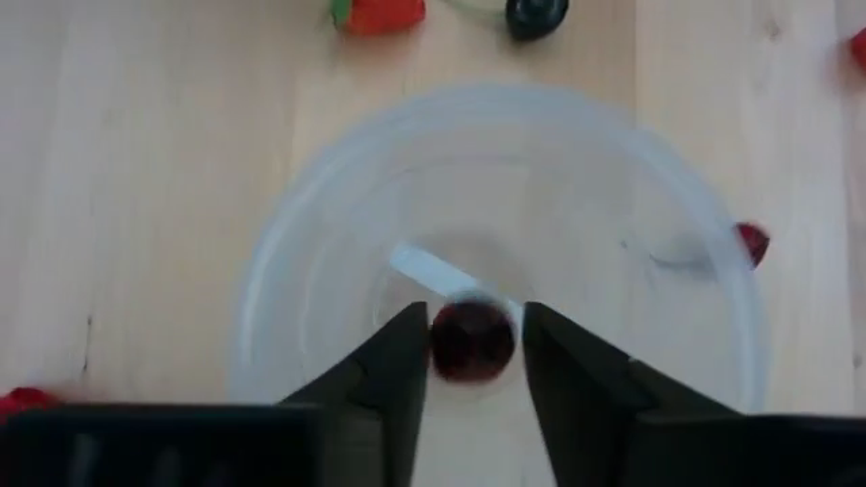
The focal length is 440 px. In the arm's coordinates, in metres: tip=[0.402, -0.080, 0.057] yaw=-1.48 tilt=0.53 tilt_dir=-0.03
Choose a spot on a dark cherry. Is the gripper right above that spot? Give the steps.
Dark cherry: at (474, 326)
Going straight down, the gripper lands at: (477, 324)
Gap right in the picture ≈ -0.003 m
Gap up in the picture ≈ -0.001 m
Picture right, in the arm's axes = (cos(yaw), sin(yaw)) = (cos(-1.48), sin(-1.48)) = (0.091, -0.996)
Picture up, in the arm's axes = (-sin(yaw), cos(yaw)) = (0.996, 0.091)
Move = gap right · picture right + gap up · picture up = -0.003 · (0.091, -0.996) + (-0.001) · (0.996, 0.091) = (-0.001, 0.003) m
New position = tip + move = (0.402, -0.080) + (-0.001, 0.003) = (0.401, -0.077) m
Length of the move = √((-0.001)² + 0.003²) = 0.003 m
Lined up (within 0.02 m)? 0.003 < 0.02, so yes
